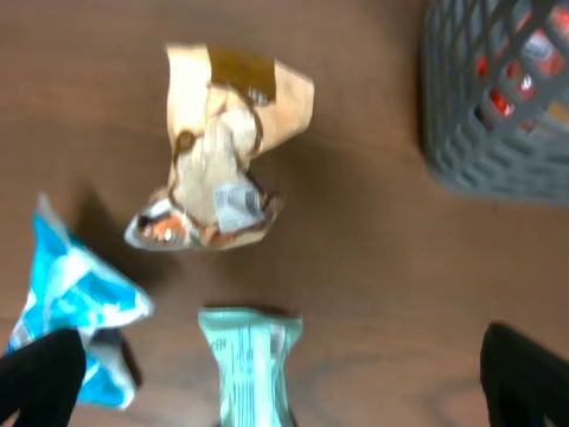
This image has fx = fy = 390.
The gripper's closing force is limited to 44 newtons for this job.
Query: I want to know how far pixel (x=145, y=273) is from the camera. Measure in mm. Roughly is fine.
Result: 337
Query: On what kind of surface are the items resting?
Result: The items are resting on a brown surface that looks like wood.
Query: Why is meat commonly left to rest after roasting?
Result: Resting allows the juices to redistribute, so that the meat stays moist when it is carved.
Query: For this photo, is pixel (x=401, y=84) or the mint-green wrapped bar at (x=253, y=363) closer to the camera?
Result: mint-green wrapped bar at (x=253, y=363)
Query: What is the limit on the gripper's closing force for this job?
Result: The closing force is limited to 44 newtons.
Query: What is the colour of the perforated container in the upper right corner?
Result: Dark grey
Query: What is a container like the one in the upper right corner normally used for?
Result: It is normally used for holding and storing small items.
